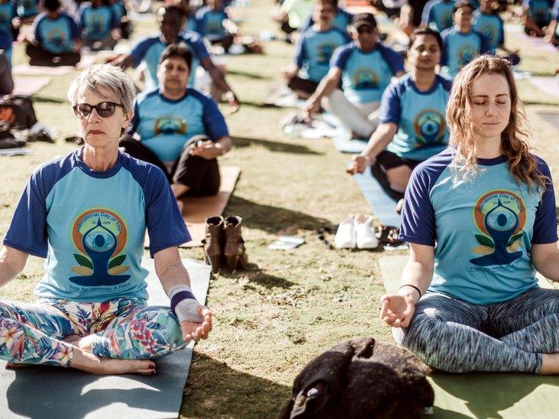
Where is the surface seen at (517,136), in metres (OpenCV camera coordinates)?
(1.24, -0.38, 4.11)

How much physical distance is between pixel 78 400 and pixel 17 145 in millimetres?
5899

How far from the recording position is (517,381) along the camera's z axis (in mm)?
3795

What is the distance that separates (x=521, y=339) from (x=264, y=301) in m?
1.76

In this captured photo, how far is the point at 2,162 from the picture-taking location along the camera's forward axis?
8.43 meters

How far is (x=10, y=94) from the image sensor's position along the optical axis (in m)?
11.6

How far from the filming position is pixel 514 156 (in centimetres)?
402

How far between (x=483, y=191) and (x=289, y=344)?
1.37 meters

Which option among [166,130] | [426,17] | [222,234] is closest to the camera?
[222,234]

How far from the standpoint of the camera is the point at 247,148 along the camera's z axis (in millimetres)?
9201

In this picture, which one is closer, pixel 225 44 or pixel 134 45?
pixel 134 45

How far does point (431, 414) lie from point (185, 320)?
1.20 meters

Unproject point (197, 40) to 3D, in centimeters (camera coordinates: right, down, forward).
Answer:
(-97, -200, 935)

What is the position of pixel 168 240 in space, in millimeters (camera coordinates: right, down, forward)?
(-549, 155, 3921)

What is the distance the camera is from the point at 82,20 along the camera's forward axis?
1651 cm

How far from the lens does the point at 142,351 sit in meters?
3.85

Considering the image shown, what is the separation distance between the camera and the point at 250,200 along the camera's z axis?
7.33 m

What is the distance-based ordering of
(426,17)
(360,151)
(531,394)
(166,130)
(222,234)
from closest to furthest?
(531,394) → (222,234) → (166,130) → (360,151) → (426,17)

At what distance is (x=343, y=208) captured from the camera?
7.06 metres

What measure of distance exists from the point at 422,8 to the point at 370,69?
8.72 m

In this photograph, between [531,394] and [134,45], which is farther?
[134,45]

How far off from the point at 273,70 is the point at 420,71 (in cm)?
794
